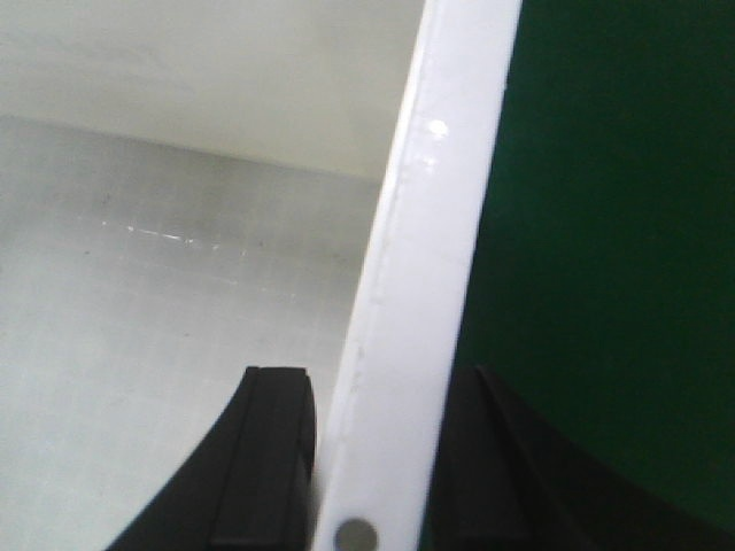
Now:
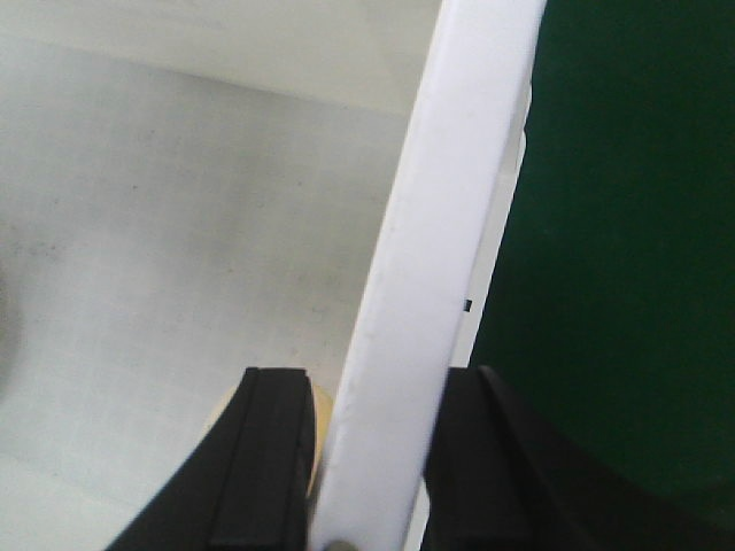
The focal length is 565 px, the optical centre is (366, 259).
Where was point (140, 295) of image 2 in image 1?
[95, 365]
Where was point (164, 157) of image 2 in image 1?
[118, 219]
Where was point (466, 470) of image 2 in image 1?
on the gripper
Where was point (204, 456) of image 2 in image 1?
on the gripper
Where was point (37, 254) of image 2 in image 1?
out of view
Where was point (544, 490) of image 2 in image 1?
on the gripper
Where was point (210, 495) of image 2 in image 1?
on the gripper
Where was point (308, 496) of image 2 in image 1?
on the gripper
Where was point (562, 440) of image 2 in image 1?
on the gripper
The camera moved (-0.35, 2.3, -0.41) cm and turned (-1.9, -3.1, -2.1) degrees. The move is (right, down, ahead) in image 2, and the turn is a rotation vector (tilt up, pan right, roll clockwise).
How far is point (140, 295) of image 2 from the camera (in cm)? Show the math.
In image 1: (95, 365)
Lens distortion: small
Without the rotation = (95, 365) rotated by (1.9, 3.1, 2.1) degrees = (130, 334)
Parallax in y = 334 - 295 = 39 px
Pixels from centre = 334 - 259 = 75 px
Depth = (focal length * move down - pixels from centre * move ahead) / parallax = (565 * 2.3 - 75 * (-0.41)) / 39 = (1299.5 - (-30.75)) / 39 = 1330.25 / 39 = 34.1 cm
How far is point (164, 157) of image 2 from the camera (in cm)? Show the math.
In image 1: (118, 219)
Lens distortion: small
Without the rotation = (118, 219) rotated by (1.9, 3.1, 2.1) degrees = (155, 193)
Parallax in y = 193 - 157 = 36 px
Pixels from centre = 193 - 259 = -66 px
Depth = (focal length * move down - pixels from centre * move ahead) / parallax = (565 * 2.3 - (-66) * (-0.41)) / 36 = (1299.5 - 27.06) / 36 = 1272.44 / 36 = 35.3 cm
